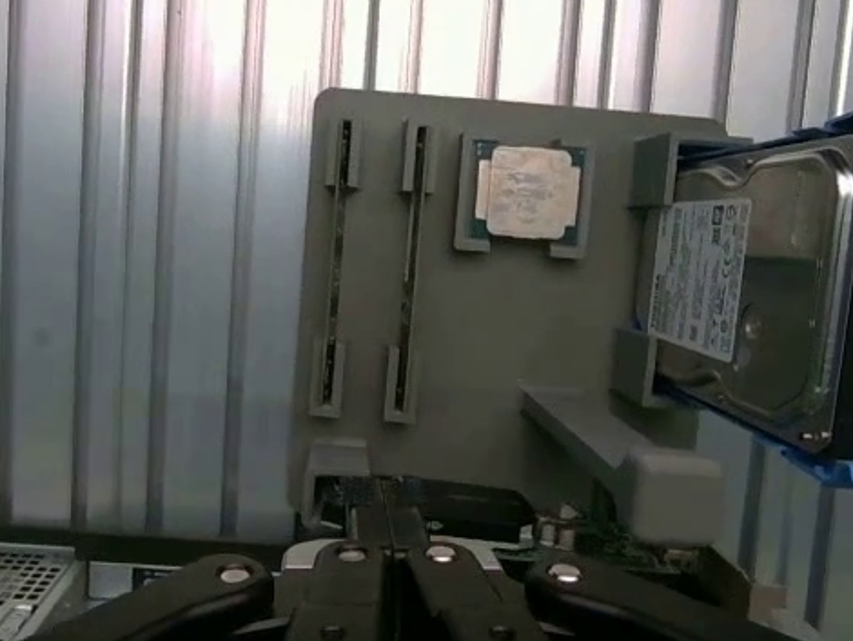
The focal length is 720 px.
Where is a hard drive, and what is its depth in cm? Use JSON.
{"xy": [768, 300], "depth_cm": 24.7}
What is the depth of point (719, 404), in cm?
27.7
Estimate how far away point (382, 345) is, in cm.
36.1
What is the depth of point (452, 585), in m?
0.098
